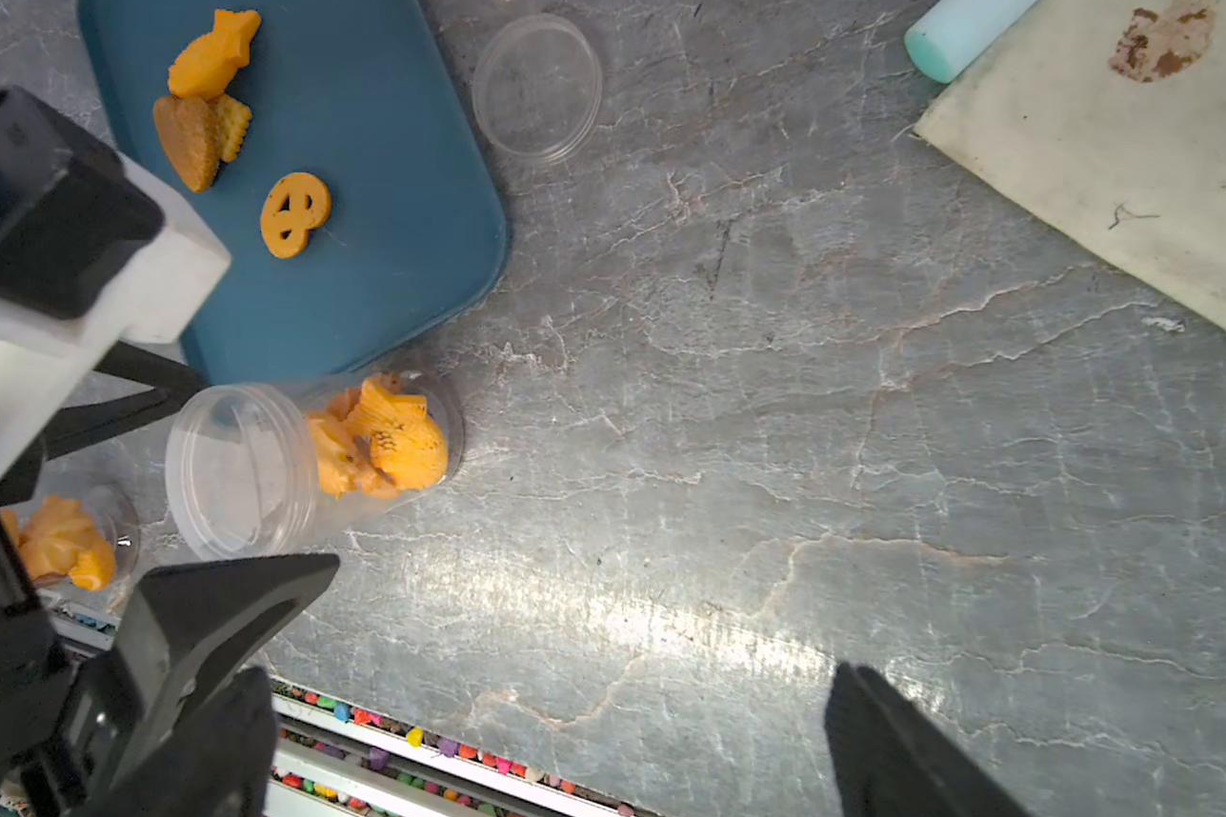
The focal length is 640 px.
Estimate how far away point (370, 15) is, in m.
0.35
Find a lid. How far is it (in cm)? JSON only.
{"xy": [535, 93], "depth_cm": 32.3}
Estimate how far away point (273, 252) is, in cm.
36.8
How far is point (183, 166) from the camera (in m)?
0.38
